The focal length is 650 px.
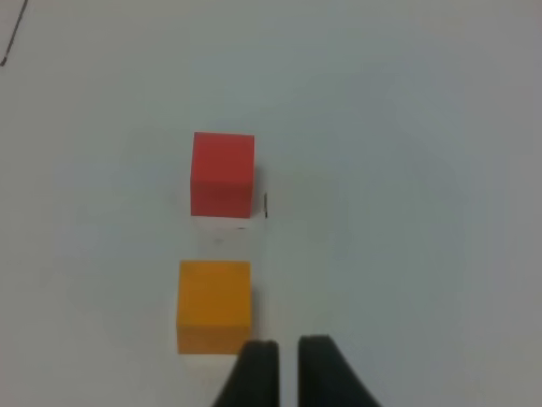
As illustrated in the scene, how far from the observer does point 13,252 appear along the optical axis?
0.406m

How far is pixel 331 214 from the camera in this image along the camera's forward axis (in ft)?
1.468

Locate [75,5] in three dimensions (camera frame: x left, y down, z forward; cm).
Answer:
(16.8, -17.0, 56.6)

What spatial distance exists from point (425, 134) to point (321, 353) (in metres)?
0.417

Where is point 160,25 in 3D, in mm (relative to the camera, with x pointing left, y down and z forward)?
(94, -152, 559)

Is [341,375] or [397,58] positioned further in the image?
[397,58]

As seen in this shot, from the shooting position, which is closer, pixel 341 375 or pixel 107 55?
pixel 341 375

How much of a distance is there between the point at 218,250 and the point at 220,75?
170 millimetres

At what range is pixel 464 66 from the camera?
0.558 meters

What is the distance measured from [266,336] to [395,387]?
78mm

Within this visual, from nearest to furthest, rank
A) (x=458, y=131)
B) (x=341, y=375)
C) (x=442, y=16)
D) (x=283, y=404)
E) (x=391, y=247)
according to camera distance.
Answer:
(x=341, y=375), (x=283, y=404), (x=391, y=247), (x=458, y=131), (x=442, y=16)

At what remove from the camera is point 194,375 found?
367 mm

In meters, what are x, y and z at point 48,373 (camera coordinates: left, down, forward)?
(0.122, 0.093, 0.360)

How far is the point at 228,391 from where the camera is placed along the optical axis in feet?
0.315

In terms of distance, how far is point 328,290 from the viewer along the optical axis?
1.342ft

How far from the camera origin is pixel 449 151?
494mm

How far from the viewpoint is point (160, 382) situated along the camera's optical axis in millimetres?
362

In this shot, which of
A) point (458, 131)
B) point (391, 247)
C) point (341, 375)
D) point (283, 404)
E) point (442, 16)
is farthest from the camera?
point (442, 16)

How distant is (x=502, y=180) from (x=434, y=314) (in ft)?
0.431

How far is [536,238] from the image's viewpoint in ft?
1.473

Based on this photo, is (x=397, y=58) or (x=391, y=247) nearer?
(x=391, y=247)

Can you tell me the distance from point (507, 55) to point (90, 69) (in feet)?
1.150

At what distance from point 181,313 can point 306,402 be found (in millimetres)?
261
